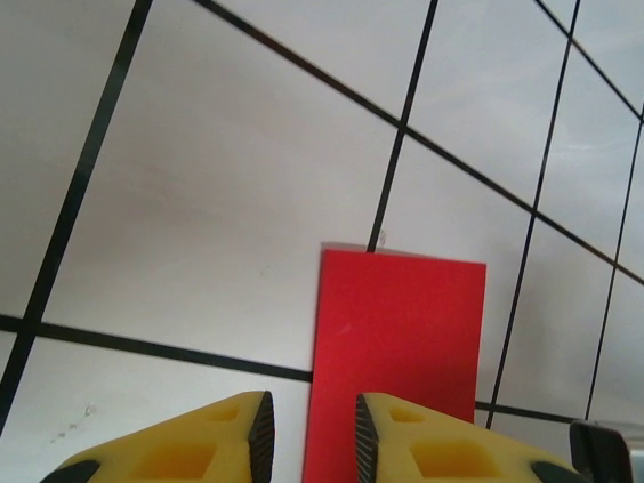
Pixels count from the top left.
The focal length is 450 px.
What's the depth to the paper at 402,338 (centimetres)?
18.1
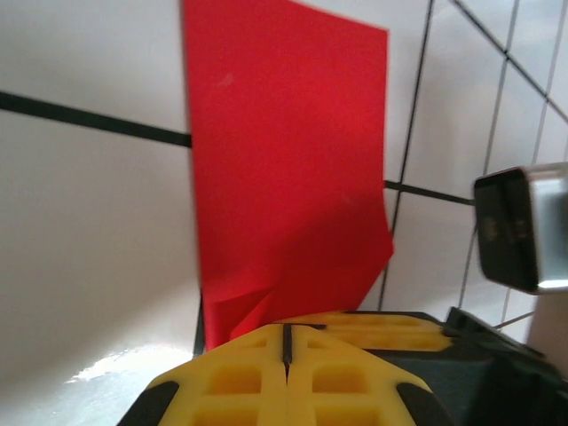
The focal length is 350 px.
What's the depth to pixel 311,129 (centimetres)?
13.0
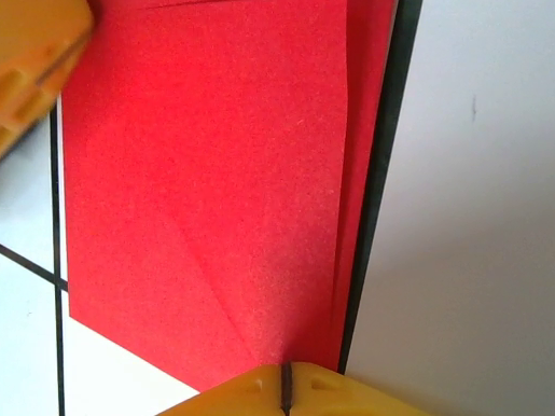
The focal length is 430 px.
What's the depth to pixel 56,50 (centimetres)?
9.7
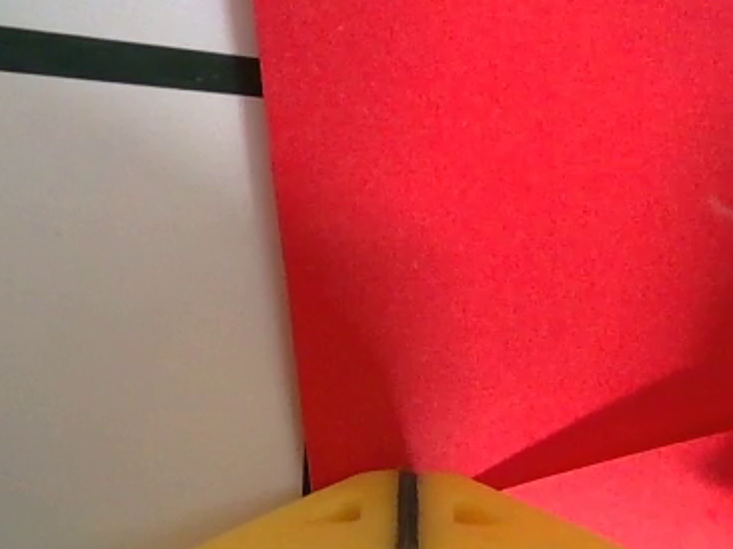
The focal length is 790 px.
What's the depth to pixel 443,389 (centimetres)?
9.7
